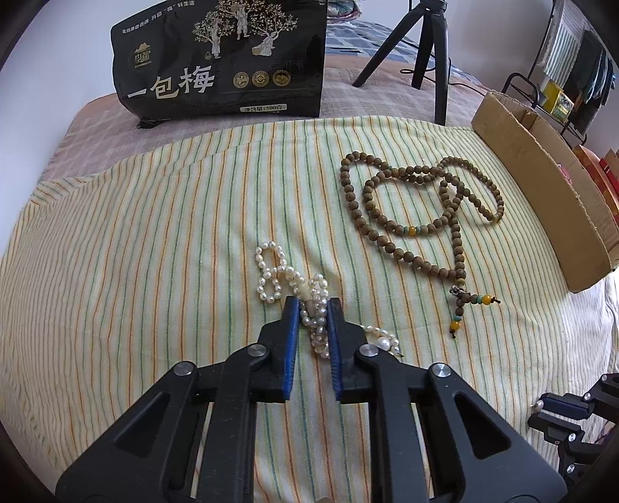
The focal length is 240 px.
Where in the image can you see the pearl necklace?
(306, 298)

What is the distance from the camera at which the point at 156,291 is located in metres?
0.119

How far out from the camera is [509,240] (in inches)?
5.93

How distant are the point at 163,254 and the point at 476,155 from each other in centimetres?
30.6

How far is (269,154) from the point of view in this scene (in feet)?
0.584

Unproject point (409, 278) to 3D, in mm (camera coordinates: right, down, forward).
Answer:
(59, 21, 132)

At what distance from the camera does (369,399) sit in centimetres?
6.4

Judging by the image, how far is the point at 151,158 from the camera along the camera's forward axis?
0.171m

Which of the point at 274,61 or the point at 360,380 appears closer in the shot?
the point at 360,380

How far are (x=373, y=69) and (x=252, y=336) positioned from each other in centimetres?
33.9

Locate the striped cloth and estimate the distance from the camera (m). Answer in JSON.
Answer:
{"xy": [155, 252], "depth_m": 0.132}

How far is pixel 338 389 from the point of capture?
64 millimetres

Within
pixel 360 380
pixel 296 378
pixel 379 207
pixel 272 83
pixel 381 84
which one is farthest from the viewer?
pixel 381 84

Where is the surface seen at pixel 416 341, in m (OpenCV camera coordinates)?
(0.059, 0.054, 0.114)

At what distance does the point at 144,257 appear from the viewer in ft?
0.422

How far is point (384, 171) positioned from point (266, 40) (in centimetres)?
15.7

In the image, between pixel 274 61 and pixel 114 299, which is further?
pixel 274 61

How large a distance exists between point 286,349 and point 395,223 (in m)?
0.106

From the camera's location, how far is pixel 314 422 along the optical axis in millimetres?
93
